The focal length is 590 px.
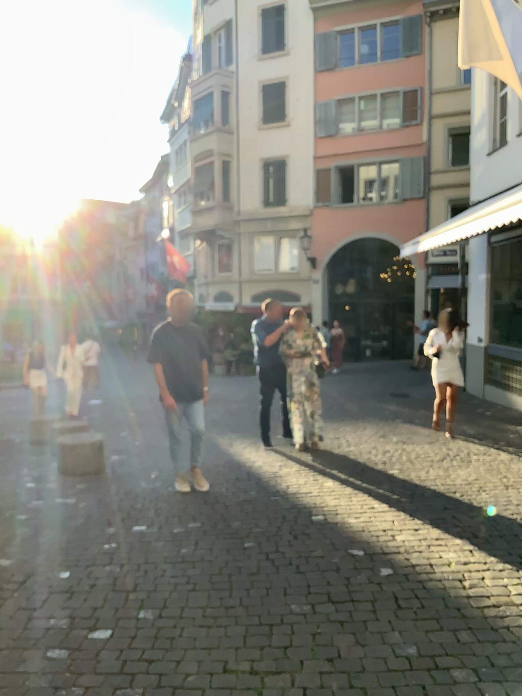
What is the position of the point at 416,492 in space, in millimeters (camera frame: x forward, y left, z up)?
(4930, -1309, -1272)

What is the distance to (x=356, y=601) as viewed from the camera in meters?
3.00

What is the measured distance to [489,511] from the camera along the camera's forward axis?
4.42 meters

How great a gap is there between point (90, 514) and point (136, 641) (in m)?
2.00

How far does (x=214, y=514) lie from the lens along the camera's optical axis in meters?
4.52

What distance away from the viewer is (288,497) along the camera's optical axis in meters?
4.90

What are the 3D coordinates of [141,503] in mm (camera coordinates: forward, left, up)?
(4801, 967, -1328)

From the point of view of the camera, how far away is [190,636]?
2705mm

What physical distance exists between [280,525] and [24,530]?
1.80 meters

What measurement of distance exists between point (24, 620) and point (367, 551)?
1978mm

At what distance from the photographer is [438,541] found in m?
3.81

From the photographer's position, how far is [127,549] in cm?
382

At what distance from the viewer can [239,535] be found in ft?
13.3

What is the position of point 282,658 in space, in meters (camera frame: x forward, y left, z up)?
(2.51, -0.10, -1.36)

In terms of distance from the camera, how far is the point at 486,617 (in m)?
2.80
